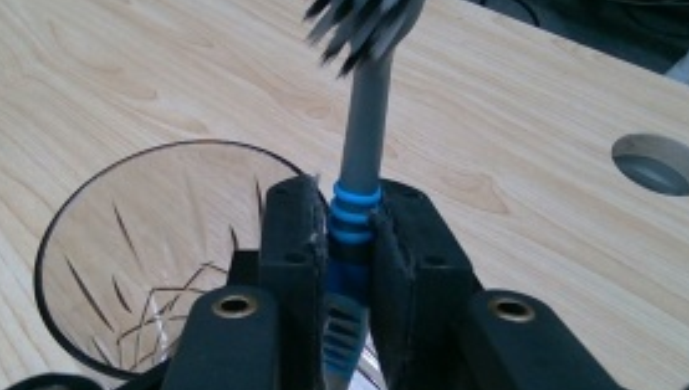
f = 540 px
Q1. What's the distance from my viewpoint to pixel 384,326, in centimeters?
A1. Around 9.0 cm

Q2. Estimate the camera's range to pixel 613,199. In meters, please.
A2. Around 0.295 m

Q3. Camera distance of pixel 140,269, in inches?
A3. Around 6.8 in

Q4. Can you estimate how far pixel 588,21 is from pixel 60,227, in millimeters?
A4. Around 1839 mm

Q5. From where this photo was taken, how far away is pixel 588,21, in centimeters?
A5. Around 170.3 cm

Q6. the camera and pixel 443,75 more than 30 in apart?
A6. No

